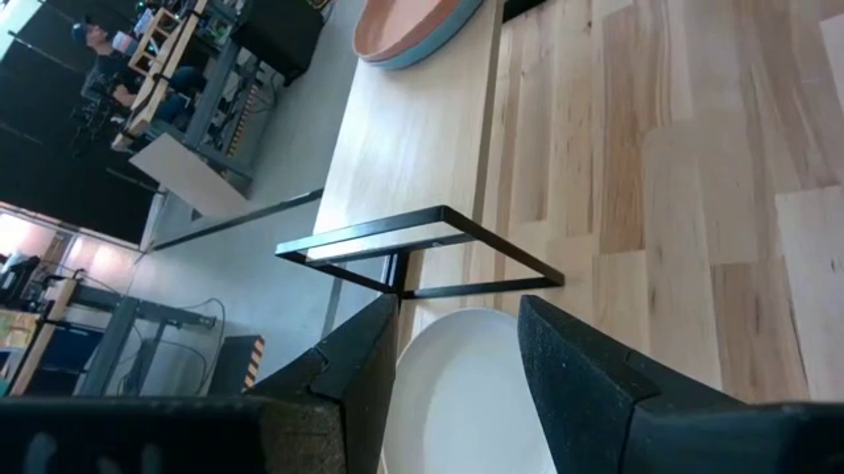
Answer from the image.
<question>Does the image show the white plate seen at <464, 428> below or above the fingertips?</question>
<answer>below</answer>
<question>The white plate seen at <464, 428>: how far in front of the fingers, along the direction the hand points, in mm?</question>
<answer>219</answer>
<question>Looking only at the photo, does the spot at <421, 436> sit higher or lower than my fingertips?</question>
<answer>lower</answer>
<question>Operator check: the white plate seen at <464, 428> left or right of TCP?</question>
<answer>right</answer>
